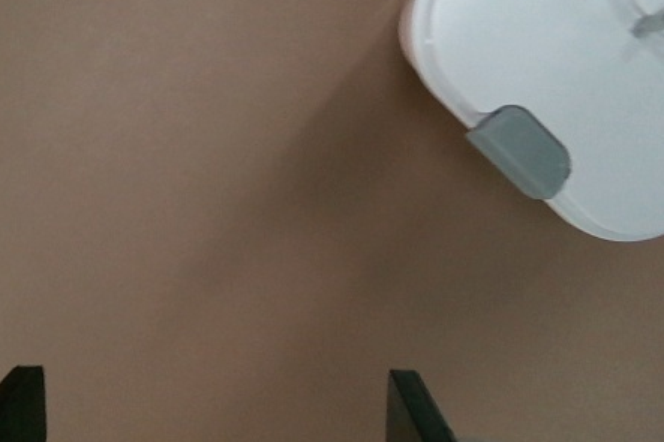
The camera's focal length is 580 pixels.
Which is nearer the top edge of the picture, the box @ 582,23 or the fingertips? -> the box @ 582,23
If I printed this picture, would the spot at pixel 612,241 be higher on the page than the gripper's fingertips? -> yes
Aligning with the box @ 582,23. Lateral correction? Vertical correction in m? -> 0.201 metres right and 0.129 metres up
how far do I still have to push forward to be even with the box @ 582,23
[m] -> approximately 0.185 metres
